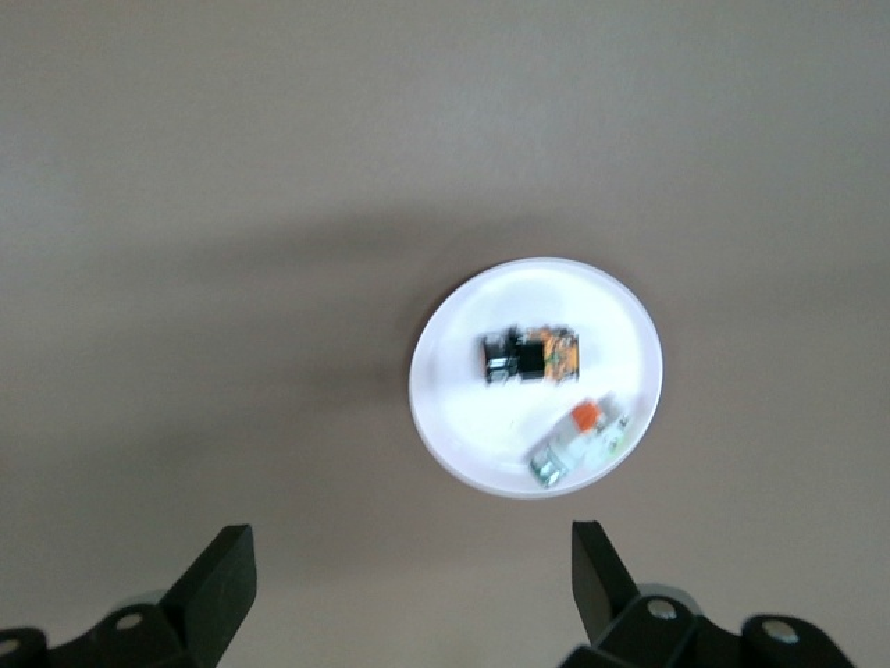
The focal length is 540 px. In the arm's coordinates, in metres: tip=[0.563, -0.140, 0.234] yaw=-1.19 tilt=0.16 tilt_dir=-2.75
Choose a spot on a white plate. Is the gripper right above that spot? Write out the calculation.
White plate: at (473, 418)
Spot straight below the gripper: (429, 332)
Error right in the image ~ 0.032 m
Error up in the image ~ -0.072 m
Image right, in the arm's axes = (cos(yaw), sin(yaw)) = (cos(-1.19), sin(-1.19)) = (0.372, -0.928)
Image up, in the arm's axes = (-sin(yaw), cos(yaw)) = (0.928, 0.372)
Move = error right * image right + error up * image up = 0.032 * (0.372, -0.928) + (-0.072) * (0.928, 0.372) = (-0.055, -0.056) m
New position = tip + move = (0.563, -0.140) + (-0.055, -0.056) = (0.508, -0.196) m
Distance to move = sqrt((-0.055)**2 + (-0.056)**2) = 0.078 m
Lined up (within 0.02 m)? 0.078 >= 0.02, so no
